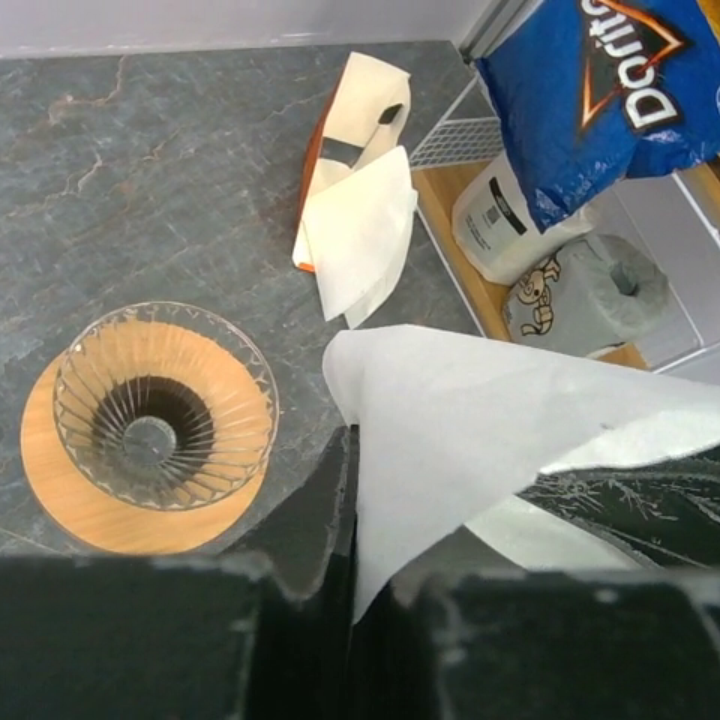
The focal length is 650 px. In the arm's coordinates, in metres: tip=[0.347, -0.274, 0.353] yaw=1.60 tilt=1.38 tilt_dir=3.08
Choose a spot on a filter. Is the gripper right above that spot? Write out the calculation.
Filter: at (473, 419)
Spot straight below the gripper: (362, 442)
Error right in the picture ≈ 0.002 m
Error up in the picture ≈ -0.010 m (measured in the arm's xy plane; from this camera angle, the point appears above the landing spot)
Picture right, in the arm's axes = (cos(yaw), sin(yaw)) = (cos(1.60), sin(1.60)) = (-0.029, 1.000)
Picture up, in the arm's axes = (-sin(yaw), cos(yaw)) = (-1.000, -0.029)
Move = error right × picture right + error up × picture up = 0.002 × (-0.029, 1.000) + (-0.010) × (-1.000, -0.029) = (0.010, 0.002) m
New position = tip + move = (0.347, -0.274) + (0.010, 0.002) = (0.357, -0.272) m
Length of the move = √(0.010² + 0.002²) = 0.010 m
Lined up (within 0.02 m)? 0.010 < 0.02, so yes
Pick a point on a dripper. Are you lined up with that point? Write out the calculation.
Dripper: at (159, 411)
Spot straight below the gripper: (362, 442)
Error right in the picture ≈ -0.025 m
Error up in the picture ≈ 0.078 m
Picture right, in the arm's axes = (cos(yaw), sin(yaw)) = (cos(1.60), sin(1.60)) = (-0.029, 1.000)
Picture up, in the arm's axes = (-sin(yaw), cos(yaw)) = (-1.000, -0.029)
Move = error right × picture right + error up × picture up = -0.025 × (-0.029, 1.000) + 0.078 × (-1.000, -0.029) = (-0.077, -0.027) m
New position = tip + move = (0.347, -0.274) + (-0.077, -0.027) = (0.270, -0.301) m
Length of the move = √((-0.077)² + (-0.027)²) = 0.082 m
Lined up (within 0.02 m)? 0.082 ≥ 0.02, so no
